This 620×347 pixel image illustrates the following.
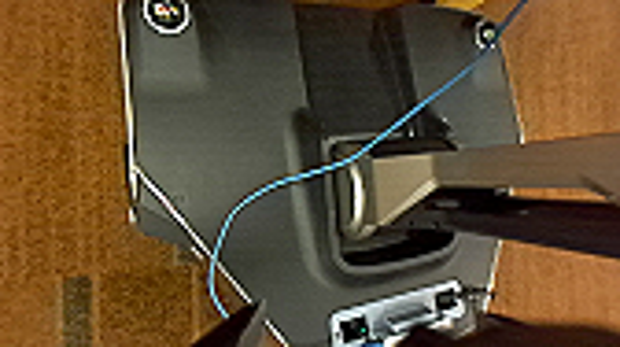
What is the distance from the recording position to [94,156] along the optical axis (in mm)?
626

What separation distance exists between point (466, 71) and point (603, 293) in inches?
44.28

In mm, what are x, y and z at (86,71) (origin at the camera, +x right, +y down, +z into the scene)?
(-417, -191, 626)

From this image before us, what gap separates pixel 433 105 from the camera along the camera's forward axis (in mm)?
547

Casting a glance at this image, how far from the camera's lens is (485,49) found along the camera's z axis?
0.59 metres

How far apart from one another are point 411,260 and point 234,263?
23.6 cm

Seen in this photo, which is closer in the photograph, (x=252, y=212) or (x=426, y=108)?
(x=252, y=212)

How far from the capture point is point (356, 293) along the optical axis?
441mm

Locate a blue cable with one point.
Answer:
(278, 186)

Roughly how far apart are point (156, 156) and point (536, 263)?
1.15m

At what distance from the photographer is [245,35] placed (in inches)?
17.82

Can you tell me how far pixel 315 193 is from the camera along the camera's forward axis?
1.395 feet

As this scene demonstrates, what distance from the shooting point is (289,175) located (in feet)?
1.46

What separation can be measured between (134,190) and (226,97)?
0.16m

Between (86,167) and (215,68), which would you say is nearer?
(215,68)

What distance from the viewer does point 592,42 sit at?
1217mm

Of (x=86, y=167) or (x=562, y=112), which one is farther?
(x=562, y=112)

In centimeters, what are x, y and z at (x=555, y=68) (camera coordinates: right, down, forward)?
(83.6, -35.9, 113.9)
